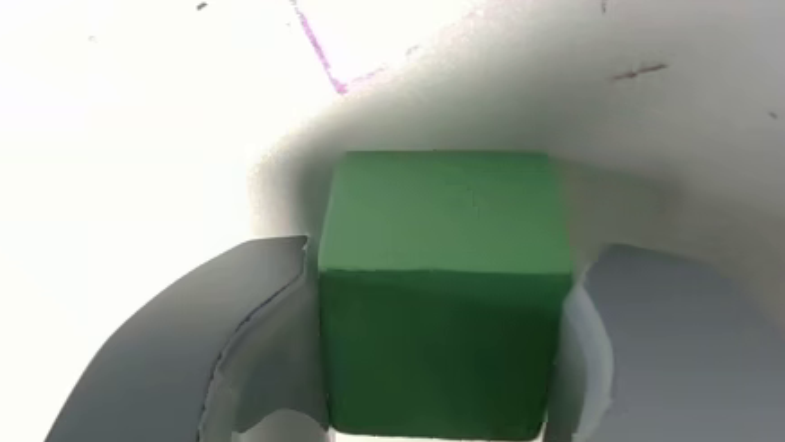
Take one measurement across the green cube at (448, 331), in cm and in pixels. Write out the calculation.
True size ≈ 5.4 cm
Endpoints: (448, 151), (448, 439)
Size in pixels = 439 - 151 = 288 px
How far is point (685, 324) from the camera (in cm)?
8.2
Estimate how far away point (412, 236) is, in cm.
11.1
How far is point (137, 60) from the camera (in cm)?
13.3
